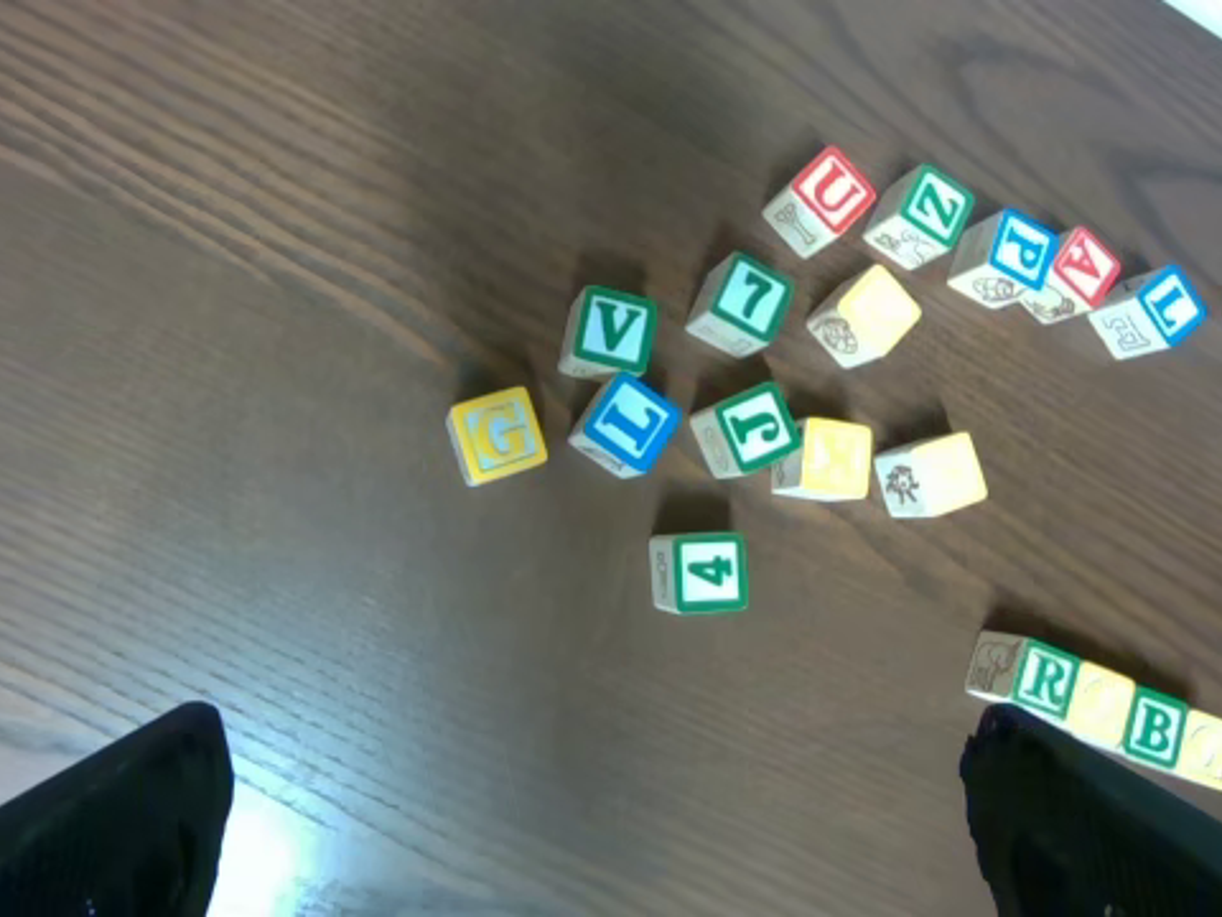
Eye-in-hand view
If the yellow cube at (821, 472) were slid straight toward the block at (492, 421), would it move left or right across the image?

left

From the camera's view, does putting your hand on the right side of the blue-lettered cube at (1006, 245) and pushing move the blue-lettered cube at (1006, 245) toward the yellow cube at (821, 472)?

yes

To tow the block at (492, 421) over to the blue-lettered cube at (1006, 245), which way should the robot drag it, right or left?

right

